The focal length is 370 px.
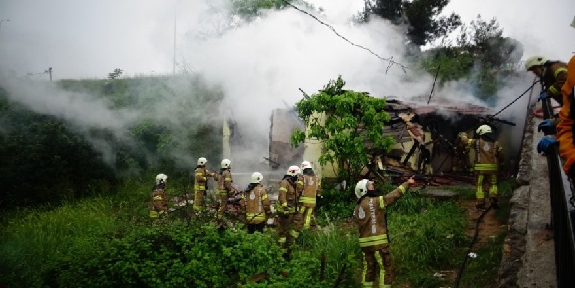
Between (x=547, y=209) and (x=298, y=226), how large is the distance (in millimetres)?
5083

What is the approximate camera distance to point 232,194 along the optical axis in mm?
11516

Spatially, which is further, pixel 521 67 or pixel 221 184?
pixel 521 67

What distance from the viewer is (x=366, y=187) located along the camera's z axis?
5.78 m

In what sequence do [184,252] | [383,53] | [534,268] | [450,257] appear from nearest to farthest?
1. [534,268]
2. [184,252]
3. [450,257]
4. [383,53]

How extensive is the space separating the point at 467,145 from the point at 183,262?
664 cm

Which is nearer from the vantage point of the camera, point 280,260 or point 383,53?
point 280,260

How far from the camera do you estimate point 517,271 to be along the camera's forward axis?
382 centimetres

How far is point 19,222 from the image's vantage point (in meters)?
9.17

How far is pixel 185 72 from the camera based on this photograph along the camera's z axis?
70.4 feet

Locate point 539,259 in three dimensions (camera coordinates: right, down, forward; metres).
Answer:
(2.09, 0.96, 3.05)

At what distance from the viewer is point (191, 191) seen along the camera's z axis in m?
13.4

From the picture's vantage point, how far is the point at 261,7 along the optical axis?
20875 millimetres

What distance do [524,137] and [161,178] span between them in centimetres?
963

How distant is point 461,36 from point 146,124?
665 inches

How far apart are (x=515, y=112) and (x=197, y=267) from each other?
39.0 feet

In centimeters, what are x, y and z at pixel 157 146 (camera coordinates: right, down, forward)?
(-572, 10, 1619)

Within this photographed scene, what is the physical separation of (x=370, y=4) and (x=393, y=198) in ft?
58.7

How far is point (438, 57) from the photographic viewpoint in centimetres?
1909

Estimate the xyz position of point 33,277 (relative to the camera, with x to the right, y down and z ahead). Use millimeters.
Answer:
(-3673, 1933, 5309)

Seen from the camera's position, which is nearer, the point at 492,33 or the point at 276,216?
the point at 276,216

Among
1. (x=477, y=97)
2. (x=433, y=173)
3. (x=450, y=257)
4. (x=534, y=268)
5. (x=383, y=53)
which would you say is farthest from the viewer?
(x=383, y=53)

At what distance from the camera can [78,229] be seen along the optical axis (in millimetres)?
8633
